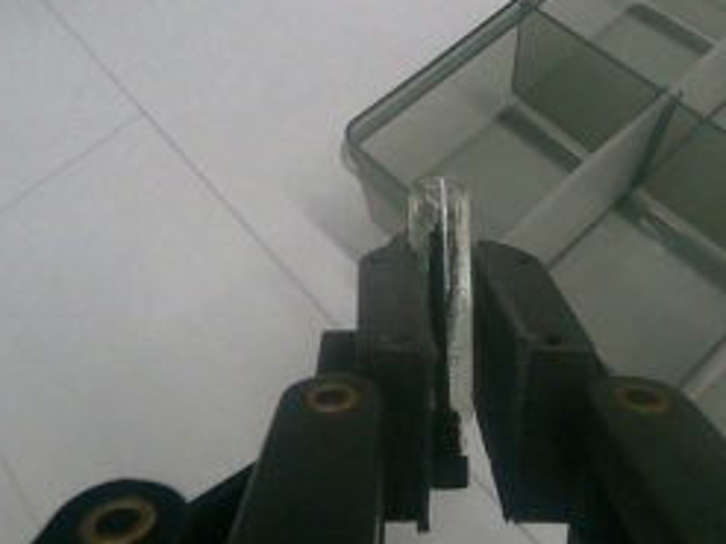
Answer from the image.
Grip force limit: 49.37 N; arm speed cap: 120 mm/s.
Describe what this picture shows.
A dark two-jawed gripper has a small clear glass-like tube between its jaws, above a pale surface with thin lines and next to a transparent divided box.
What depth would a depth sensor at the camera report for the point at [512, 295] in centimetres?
8.5
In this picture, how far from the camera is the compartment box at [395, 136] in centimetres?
17.2
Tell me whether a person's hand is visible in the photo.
No, none is visible.
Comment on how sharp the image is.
Somewhat soft and grainy.
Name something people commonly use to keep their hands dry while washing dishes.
Rubber gloves.
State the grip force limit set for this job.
The grip force limit is 49.37 N.
